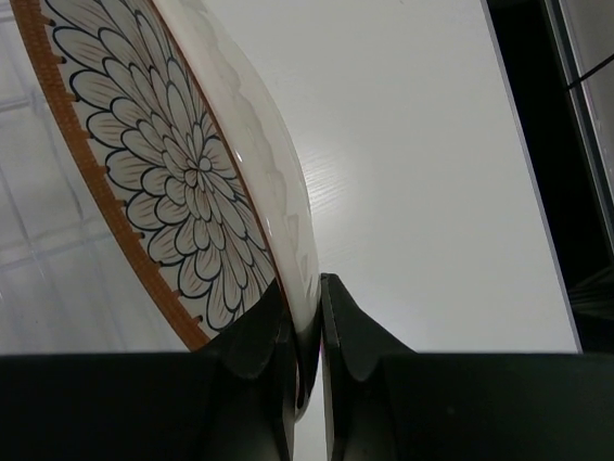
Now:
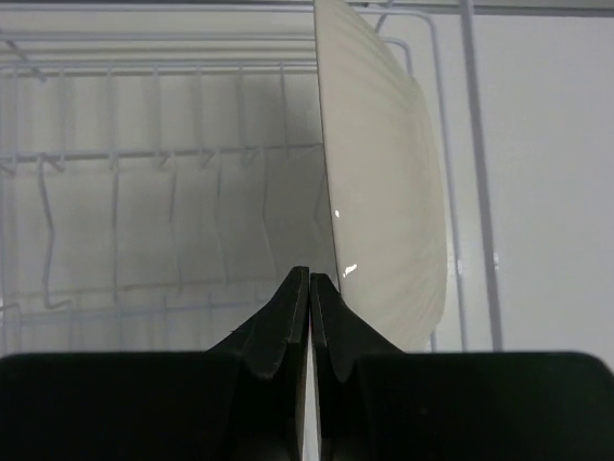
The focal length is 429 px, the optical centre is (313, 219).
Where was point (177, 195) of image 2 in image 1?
out of view
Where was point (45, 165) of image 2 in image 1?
out of view
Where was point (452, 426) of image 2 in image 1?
on the gripper
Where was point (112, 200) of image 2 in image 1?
out of view
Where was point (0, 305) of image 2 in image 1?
out of view
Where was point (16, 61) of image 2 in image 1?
out of view
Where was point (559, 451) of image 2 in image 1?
on the gripper
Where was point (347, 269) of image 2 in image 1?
moved
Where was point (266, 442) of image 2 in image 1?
on the gripper
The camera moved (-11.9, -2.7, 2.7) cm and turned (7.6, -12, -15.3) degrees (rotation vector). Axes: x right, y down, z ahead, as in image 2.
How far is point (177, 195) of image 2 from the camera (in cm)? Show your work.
Same point in image 1: out of view, so can't triangulate
Depth ≈ 31.4 cm
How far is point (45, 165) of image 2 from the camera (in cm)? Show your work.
Same point in image 1: out of view, so can't triangulate
Depth ≈ 30.2 cm
